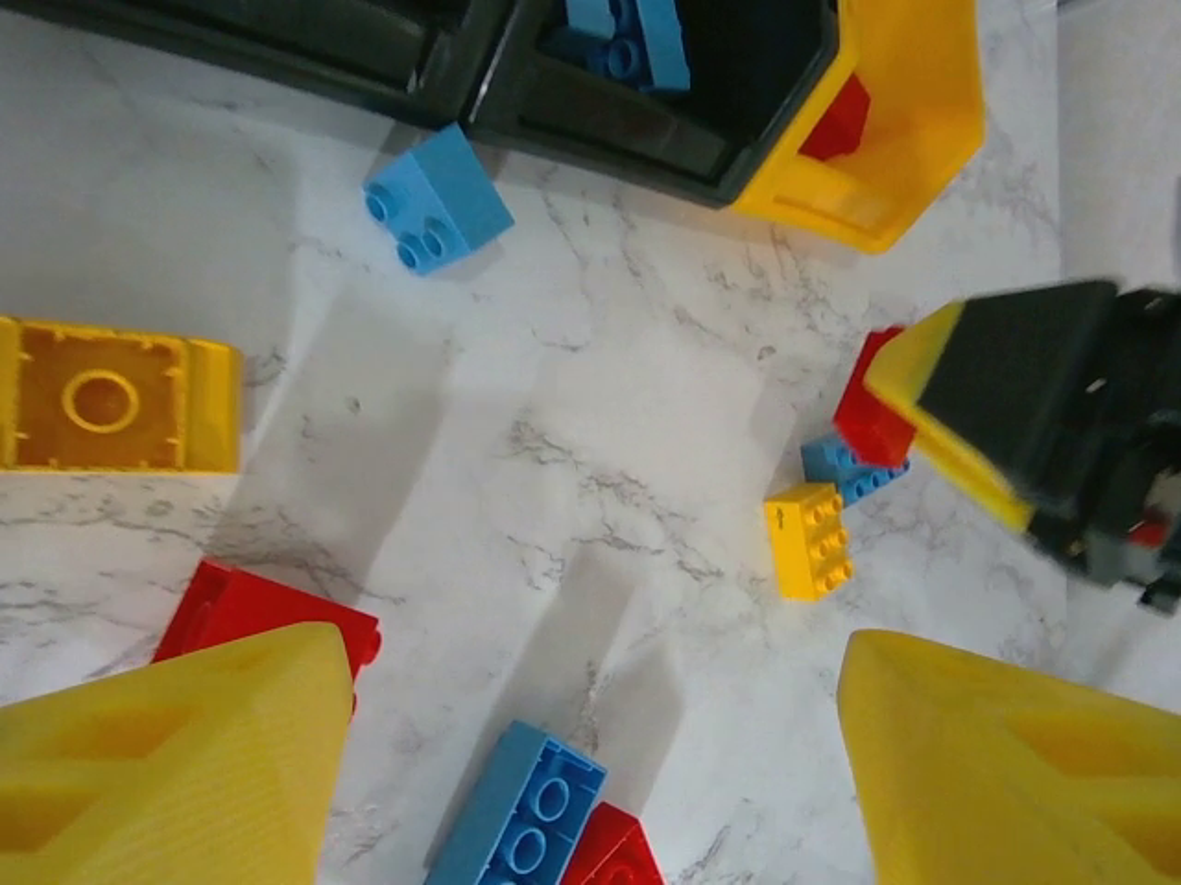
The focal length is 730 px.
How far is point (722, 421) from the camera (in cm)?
31.8
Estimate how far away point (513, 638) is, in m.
0.245
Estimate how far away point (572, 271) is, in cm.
26.6
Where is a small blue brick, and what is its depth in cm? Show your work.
Location: (831, 461)
Opposite edges: (800, 454), (883, 486)
Size in the image = √((883 - 800)² + (486 - 454)²) = 89 px
True size ≈ 4.5 cm
Depth = focal length · true size / size in the image = 730 · 4.5 / 89 = 36.9 cm
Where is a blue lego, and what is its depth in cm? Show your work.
Location: (526, 810)
Opposite edges: (467, 799), (571, 854)
Size in the image = √((571 - 467)² + (854 - 799)²) = 118 px
True size ≈ 3.7 cm
Depth = focal length · true size / size in the image = 730 · 3.7 / 118 = 22.9 cm
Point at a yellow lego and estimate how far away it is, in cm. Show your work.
Location: (96, 397)
Opposite edges: (117, 468), (121, 332)
Size in the image = √((121 - 117)² + (468 - 332)²) = 136 px
True size ≈ 3.0 cm
Depth = focal length · true size / size in the image = 730 · 3.0 / 136 = 16.1 cm
